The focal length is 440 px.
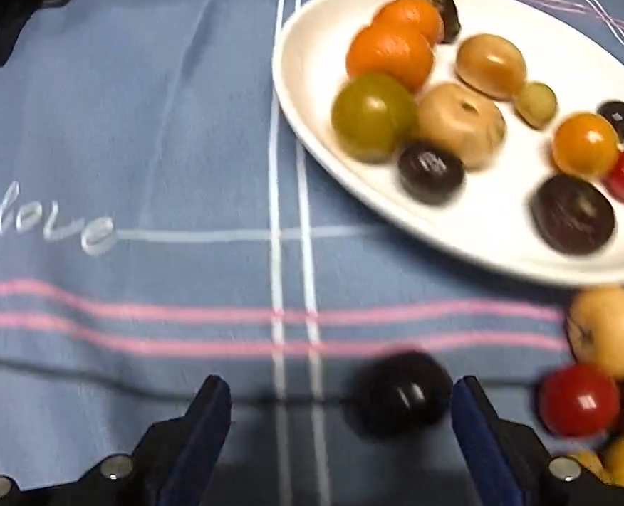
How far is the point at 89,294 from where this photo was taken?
0.17 metres

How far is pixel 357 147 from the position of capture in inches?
7.40

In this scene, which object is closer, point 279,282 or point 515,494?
point 515,494

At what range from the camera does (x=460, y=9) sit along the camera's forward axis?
274 mm

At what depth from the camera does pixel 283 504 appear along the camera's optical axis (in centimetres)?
13.3

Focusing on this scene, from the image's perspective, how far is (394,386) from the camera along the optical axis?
0.443ft

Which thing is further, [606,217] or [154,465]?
[606,217]

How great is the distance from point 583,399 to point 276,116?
0.637 ft

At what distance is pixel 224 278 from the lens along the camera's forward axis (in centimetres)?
17.7

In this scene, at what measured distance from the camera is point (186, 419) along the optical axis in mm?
94

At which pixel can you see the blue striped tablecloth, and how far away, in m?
[55, 139], 0.211 m

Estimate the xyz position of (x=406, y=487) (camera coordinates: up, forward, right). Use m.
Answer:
(-0.084, 0.137, 0.033)

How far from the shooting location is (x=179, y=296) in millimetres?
171

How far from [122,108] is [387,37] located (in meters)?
0.15

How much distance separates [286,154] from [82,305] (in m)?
0.12

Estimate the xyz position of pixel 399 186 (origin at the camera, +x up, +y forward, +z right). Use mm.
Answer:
(30, 191, 39)

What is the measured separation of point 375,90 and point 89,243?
14.4 centimetres

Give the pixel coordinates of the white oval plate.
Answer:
[489, 238]

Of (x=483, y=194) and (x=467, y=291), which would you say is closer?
(x=467, y=291)

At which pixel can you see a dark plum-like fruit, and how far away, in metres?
(400, 396), 0.134 metres
